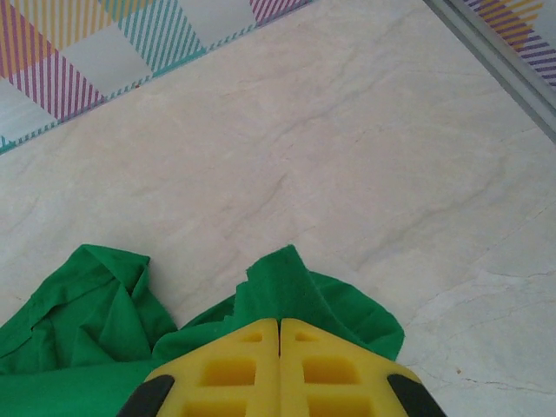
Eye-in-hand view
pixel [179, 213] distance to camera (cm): 38.8
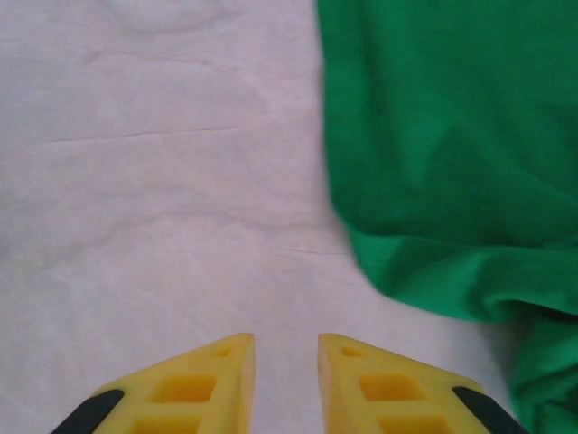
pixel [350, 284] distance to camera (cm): 17.3
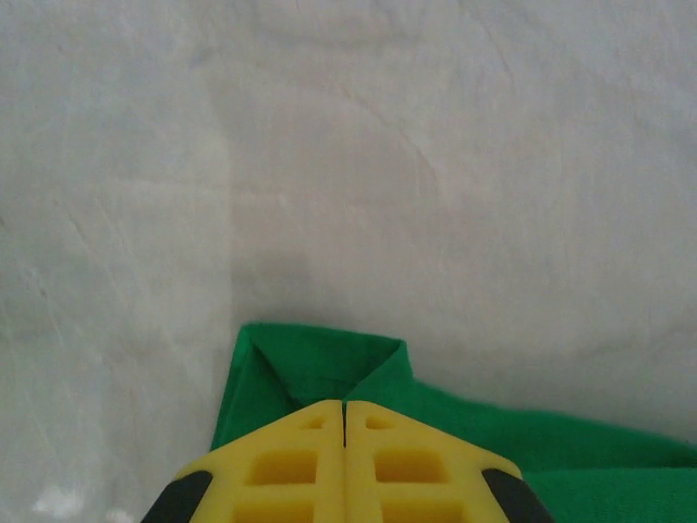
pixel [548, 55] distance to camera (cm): 17.8
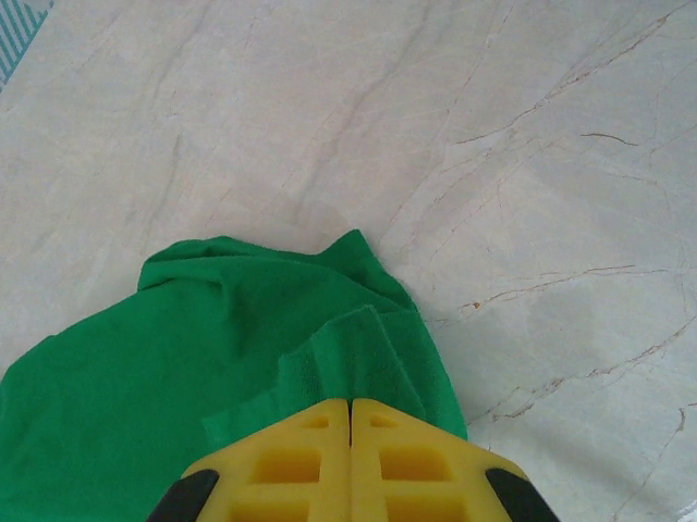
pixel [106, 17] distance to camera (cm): 37.6
